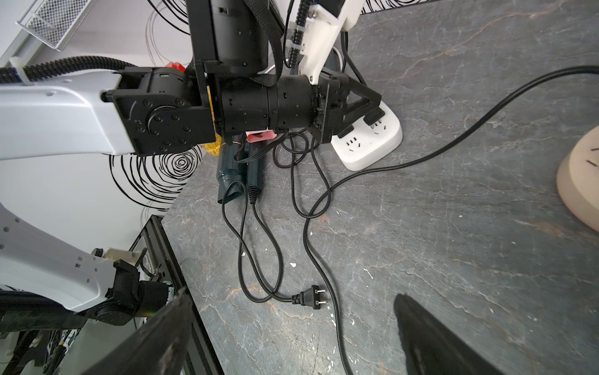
(1) Measure how far the white power strip at <369, 142> sits above or below the gripper's centerline in the wrist view.
Solution: 0.3 centimetres up.
(2) Does the end effector need a leftward or rightward shift to align with the white power strip at <369, 142>?
Solution: Right.
(3) Is the black plug at <309, 298> right of the gripper or left of it?
Solution: Right.
